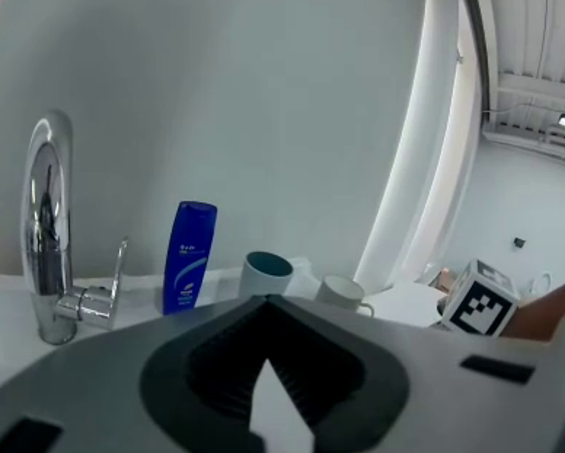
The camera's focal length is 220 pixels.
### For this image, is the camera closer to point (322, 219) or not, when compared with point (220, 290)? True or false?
false

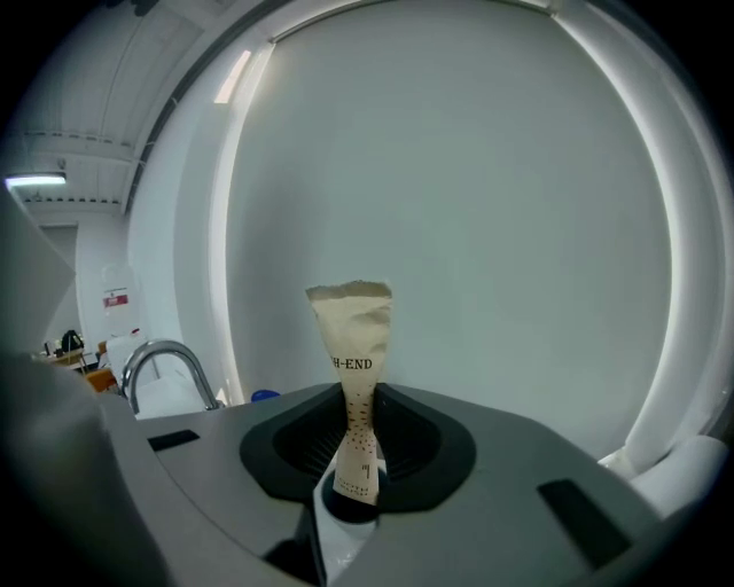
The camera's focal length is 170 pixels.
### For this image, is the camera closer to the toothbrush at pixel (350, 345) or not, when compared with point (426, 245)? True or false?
true

